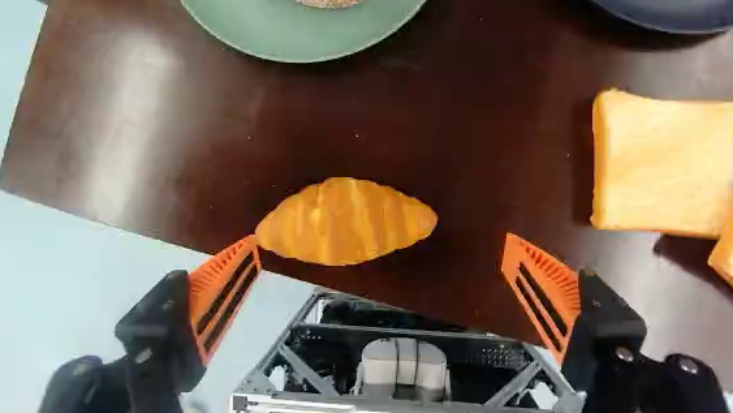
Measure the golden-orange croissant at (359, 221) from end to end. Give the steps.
Physical size ≈ 13.6 cm
Endpoints: (261, 221), (435, 221)
Apparent size = 435 - 261 = 174 px
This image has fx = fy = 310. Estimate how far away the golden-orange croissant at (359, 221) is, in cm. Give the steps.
Depth = focal length · physical size / apparent size = 310 · 13.6 / 174 = 24.2 cm
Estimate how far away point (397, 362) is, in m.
0.566
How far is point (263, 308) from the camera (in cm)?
99.8
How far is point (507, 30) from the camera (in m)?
0.269
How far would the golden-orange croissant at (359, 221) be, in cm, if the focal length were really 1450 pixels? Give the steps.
Depth = focal length · physical size / apparent size = 1450 · 13.6 / 174 = 113.3 cm
